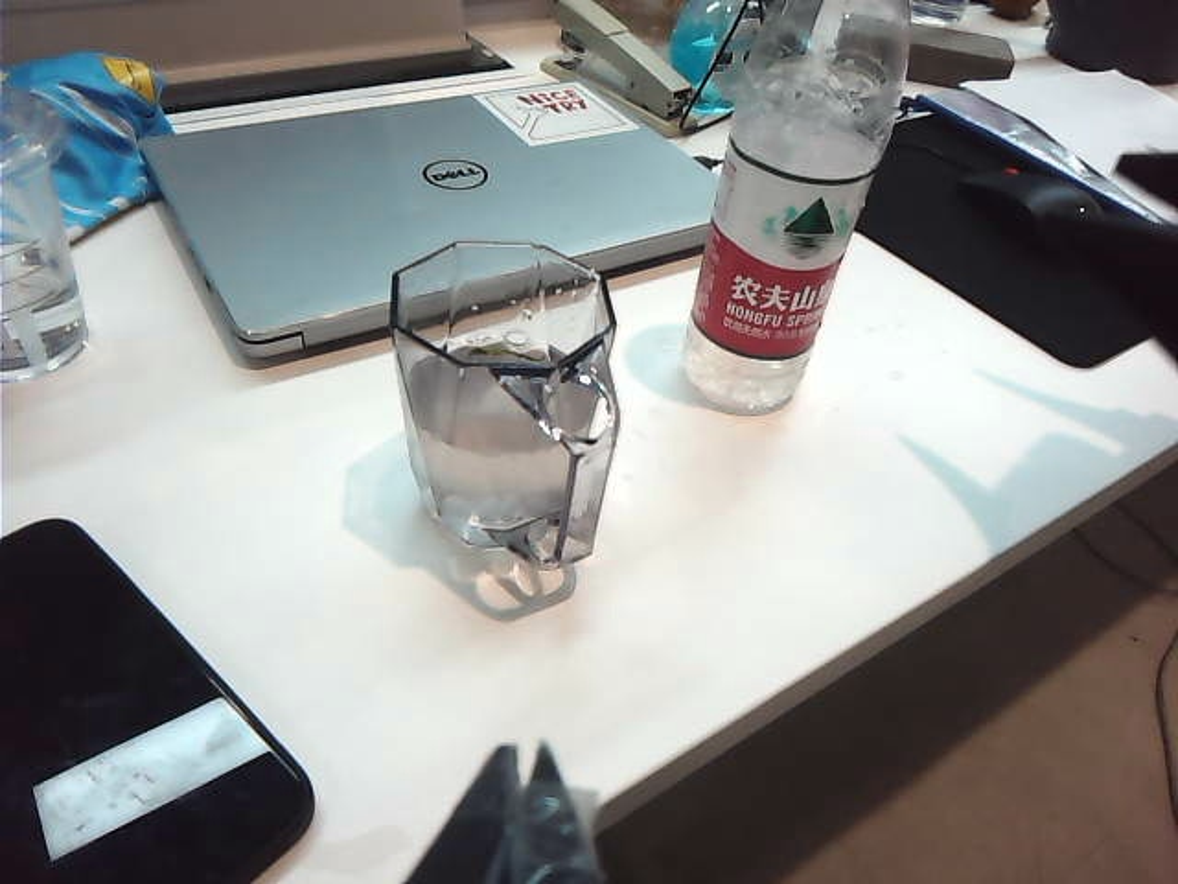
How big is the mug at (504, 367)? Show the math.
Physical span ~ 13.2 cm
Edges: (499, 244), (513, 580)
Apparent span = sqrt((513 - 499)**2 + (580 - 244)**2) = 336 px
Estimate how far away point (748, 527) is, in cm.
36.4
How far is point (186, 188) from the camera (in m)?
0.479
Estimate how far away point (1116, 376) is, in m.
0.474
